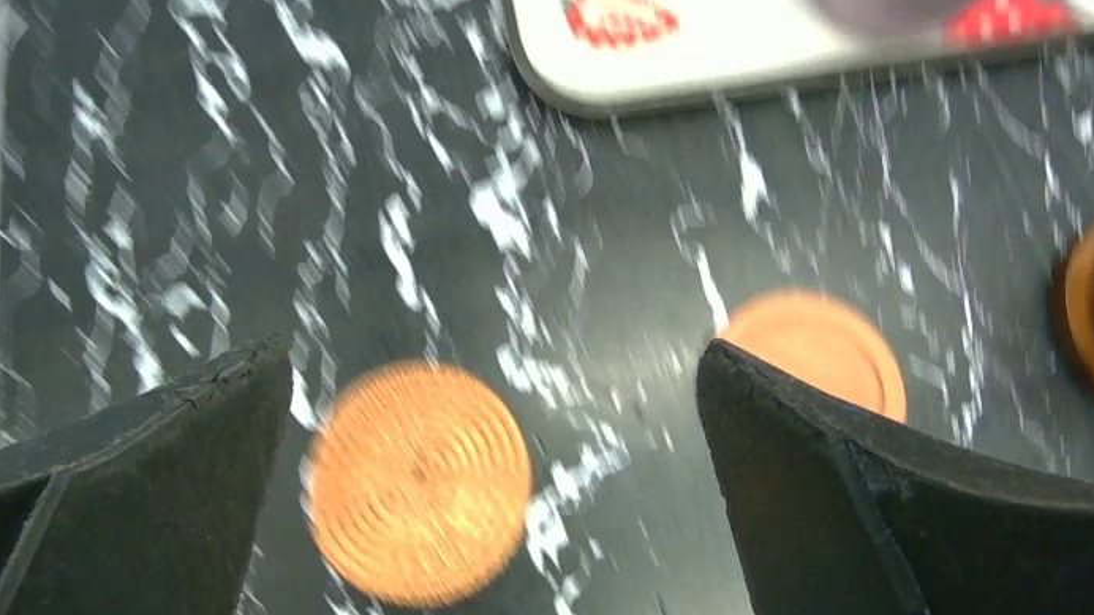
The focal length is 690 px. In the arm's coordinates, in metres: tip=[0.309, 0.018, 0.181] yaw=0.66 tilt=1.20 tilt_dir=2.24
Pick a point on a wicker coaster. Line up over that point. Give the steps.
Wicker coaster: pixel (419, 456)
Where the gripper would land: (501, 424)
Error right in the picture ≈ -0.035 m
Error up in the picture ≈ -0.013 m
Picture right, in the arm's axes = (cos(yaw), sin(yaw)) = (cos(0.66), sin(0.66)) = (0.790, 0.613)
Picture up, in the arm's axes = (-sin(yaw), cos(yaw)) = (-0.613, 0.790)
Move = error right × picture right + error up × picture up = -0.035 × (0.790, 0.613) + (-0.013) × (-0.613, 0.790) = (-0.020, -0.032) m
New position = tip + move = (0.309, 0.018) + (-0.020, -0.032) = (0.289, -0.014) m
Distance to move = √((-0.020)² + (-0.032)²) = 0.038 m
Lined up to begin with (within 0.02 m)? 0.038 ≥ 0.02, so no
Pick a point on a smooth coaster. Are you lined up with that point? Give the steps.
Smooth coaster: pixel (792, 326)
Where the gripper would land: (501, 424)
Error right in the picture ≈ 0.134 m
Error up in the picture ≈ 0.043 m
Picture right, in the arm's axes = (cos(yaw), sin(yaw)) = (cos(0.66), sin(0.66)) = (0.790, 0.613)
Picture up, in the arm's axes = (-sin(yaw), cos(yaw)) = (-0.613, 0.790)
Move = error right × picture right + error up × picture up = 0.134 × (0.790, 0.613) + 0.043 × (-0.613, 0.790) = (0.080, 0.116) m
New position = tip + move = (0.309, 0.018) + (0.080, 0.116) = (0.389, 0.134) m
Distance to move = √(0.080² + 0.116²) = 0.141 m
Lined up (within 0.02 m)? 0.141 ≥ 0.02, so no
